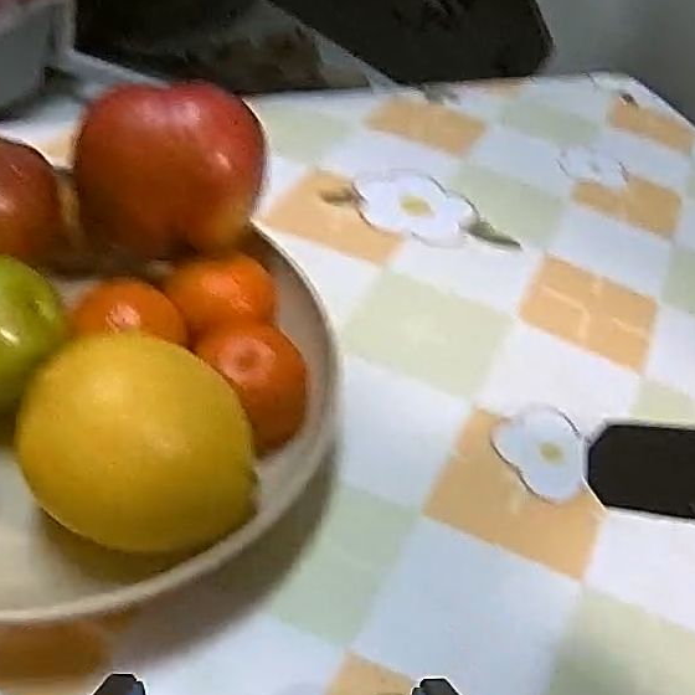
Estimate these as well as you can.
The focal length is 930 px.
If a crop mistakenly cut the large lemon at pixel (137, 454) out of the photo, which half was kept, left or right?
Right
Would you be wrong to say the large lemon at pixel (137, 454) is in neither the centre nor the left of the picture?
Yes
